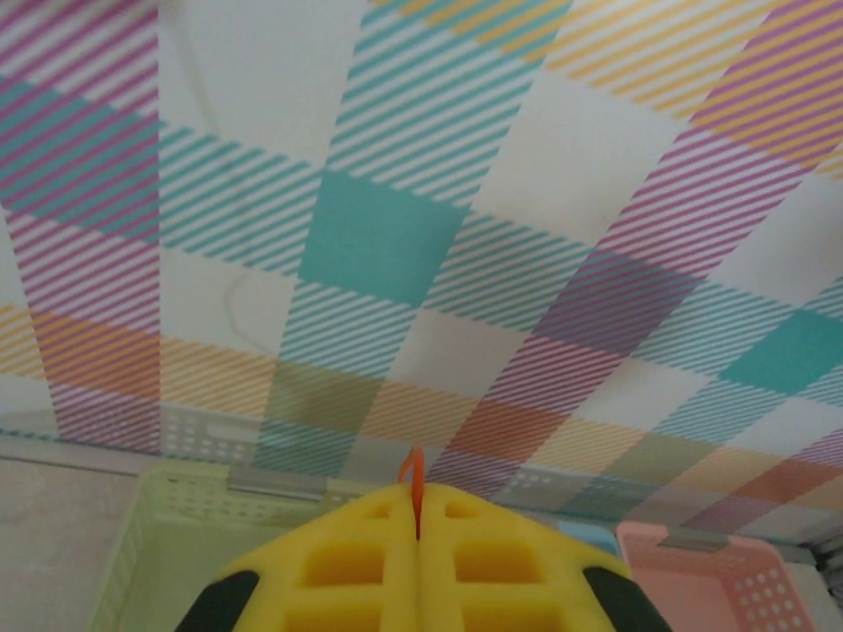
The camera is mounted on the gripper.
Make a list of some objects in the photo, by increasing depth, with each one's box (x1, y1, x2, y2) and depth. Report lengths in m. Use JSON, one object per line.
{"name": "green plastic basket", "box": [88, 462, 373, 632], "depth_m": 0.448}
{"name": "pink plastic basket", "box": [616, 523, 815, 632], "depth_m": 0.579}

